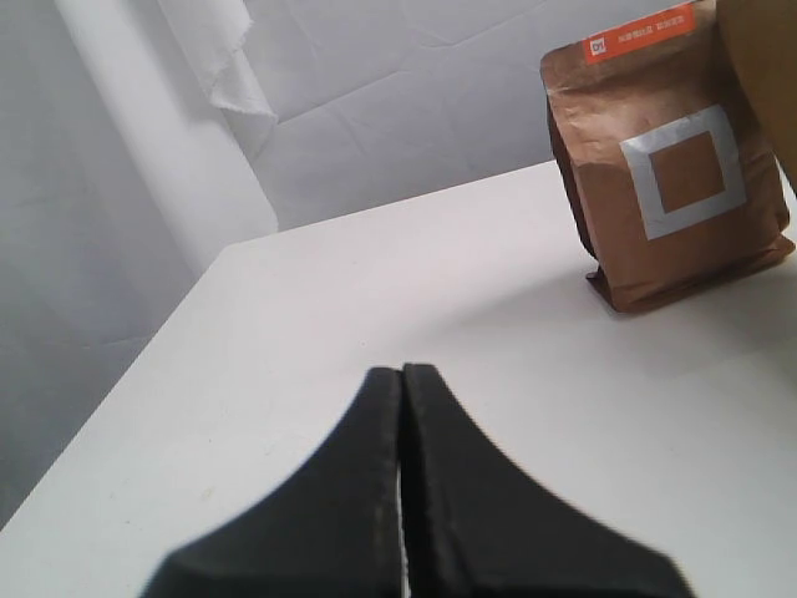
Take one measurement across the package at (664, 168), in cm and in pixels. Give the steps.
Actual size ≈ 16.9 cm
Edges: (616, 28), (705, 285)
Size in the image = √((705 − 616)² + (285 − 28)²) = 272 px
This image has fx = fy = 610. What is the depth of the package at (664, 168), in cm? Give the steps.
Distance from the camera = focal length × actual size / size in the image = 610 × 16.9 / 272 = 37.9 cm
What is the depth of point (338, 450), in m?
0.083
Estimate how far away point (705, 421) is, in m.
0.319
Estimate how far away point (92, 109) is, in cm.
77.7
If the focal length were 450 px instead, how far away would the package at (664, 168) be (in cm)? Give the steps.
Distance from the camera = focal length × actual size / size in the image = 450 × 16.9 / 272 = 28.0 cm
